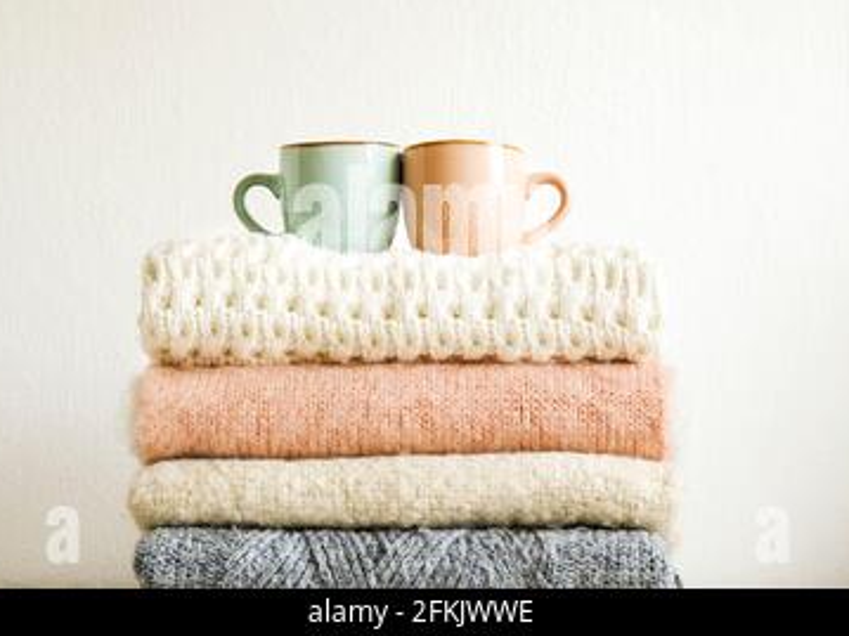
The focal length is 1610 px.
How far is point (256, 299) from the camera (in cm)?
104.5
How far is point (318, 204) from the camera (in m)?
1.116
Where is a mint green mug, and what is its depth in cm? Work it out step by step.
Pixel: (332, 195)
Opposite edges: (235, 192), (398, 195)
Apparent size = √((398 − 235)² + (195 − 192)²) = 163 px
True size ≈ 11.3 cm
Distance = focal length × true size ÷ apparent size = 1610 × 11.3 ÷ 163 = 111.6 cm
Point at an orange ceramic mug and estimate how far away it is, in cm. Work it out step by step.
Pixel: (471, 197)
Opposite edges: (403, 190), (566, 206)
Apparent size = √((566 − 403)² + (206 − 190)²) = 164 px
True size ≈ 11.4 cm
Distance = focal length × true size ÷ apparent size = 1610 × 11.4 ÷ 164 = 111.9 cm
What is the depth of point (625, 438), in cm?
104.3
